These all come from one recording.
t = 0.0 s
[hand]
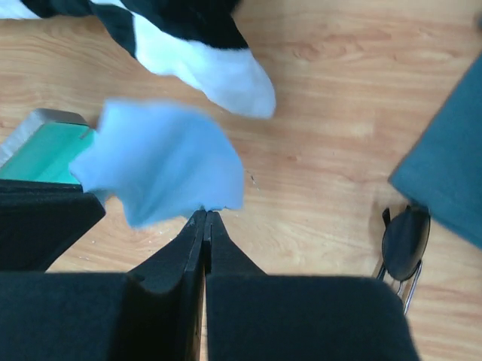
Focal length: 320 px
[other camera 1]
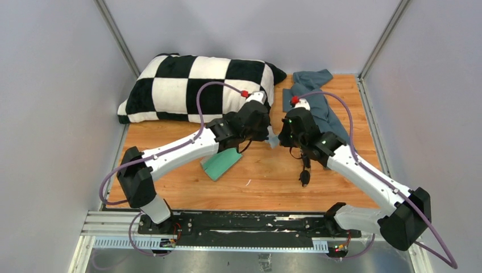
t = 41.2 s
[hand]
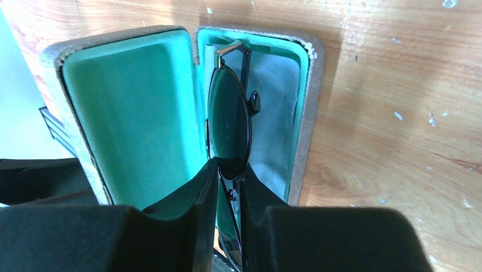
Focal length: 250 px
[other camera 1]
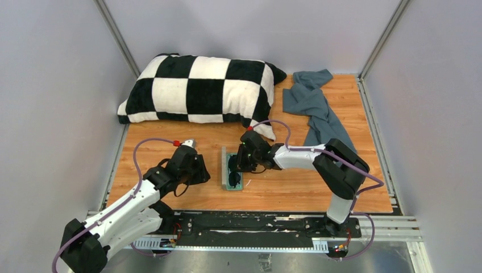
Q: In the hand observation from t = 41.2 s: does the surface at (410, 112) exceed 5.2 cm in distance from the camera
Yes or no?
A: Yes.
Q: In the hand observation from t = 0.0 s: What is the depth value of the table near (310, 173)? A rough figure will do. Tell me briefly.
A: Maybe 30 cm.
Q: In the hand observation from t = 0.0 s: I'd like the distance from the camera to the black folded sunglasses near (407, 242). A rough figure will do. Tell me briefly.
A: About 27 cm.
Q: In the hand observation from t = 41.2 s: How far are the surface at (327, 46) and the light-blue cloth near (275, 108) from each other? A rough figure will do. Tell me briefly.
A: The distance is about 4 cm.
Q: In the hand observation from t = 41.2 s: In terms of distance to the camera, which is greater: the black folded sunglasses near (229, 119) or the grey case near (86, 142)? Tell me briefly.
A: That would be the black folded sunglasses.
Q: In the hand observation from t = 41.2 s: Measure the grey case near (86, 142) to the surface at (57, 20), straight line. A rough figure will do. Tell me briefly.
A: 26 cm or so.
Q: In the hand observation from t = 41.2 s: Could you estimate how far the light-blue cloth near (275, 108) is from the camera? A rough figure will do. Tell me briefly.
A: 13 cm, roughly.
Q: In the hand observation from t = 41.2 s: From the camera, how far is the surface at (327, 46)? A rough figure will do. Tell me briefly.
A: Depth: 10 cm.
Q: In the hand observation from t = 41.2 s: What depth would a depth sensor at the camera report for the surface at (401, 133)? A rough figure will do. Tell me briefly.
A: It's 10 cm away.
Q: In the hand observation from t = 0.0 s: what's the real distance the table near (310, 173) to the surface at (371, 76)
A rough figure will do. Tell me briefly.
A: Best guess: 10 cm.
